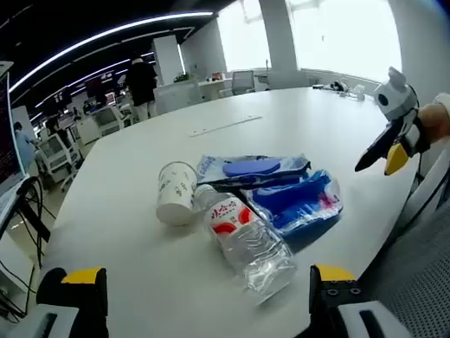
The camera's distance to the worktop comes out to 15.6cm.
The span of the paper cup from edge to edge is 5.2cm.
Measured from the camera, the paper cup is 24.9cm away.
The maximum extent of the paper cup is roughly 9.8cm.
